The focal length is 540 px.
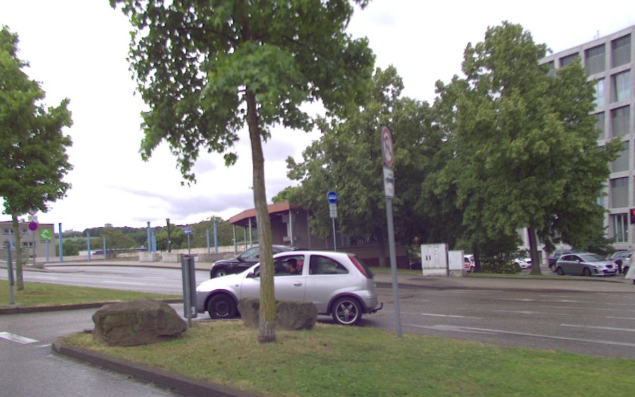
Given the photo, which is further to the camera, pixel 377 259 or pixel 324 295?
pixel 377 259

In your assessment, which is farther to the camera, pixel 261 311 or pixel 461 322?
pixel 461 322

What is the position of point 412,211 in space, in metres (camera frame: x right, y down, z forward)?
(4.76, 0.66, 27.64)

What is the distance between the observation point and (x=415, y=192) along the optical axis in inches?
1078

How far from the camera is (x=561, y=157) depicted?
82.0 feet

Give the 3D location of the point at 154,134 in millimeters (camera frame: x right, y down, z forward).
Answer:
(-2274, -872, 7466)

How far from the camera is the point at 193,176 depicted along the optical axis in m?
8.59

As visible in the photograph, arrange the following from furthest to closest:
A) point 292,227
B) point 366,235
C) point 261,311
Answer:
point 292,227 → point 366,235 → point 261,311

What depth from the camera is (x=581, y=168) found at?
24.2m

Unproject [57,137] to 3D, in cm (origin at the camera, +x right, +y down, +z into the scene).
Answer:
(-795, -181, 1611)

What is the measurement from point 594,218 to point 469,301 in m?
13.6

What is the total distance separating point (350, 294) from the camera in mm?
10133

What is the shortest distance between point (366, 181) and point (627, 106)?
145ft

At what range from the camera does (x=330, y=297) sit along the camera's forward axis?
10081 millimetres

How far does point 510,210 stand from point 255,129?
1739 cm

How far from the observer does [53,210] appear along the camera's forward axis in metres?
15.6

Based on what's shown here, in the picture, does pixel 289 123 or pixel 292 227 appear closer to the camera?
pixel 289 123

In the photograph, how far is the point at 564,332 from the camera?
373 inches

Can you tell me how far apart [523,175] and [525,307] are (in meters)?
11.9

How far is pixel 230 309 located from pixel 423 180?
19.2 metres

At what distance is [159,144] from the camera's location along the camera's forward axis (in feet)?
25.6

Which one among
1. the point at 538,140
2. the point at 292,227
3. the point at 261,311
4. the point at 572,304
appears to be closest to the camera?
the point at 261,311

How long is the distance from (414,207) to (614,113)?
141 feet
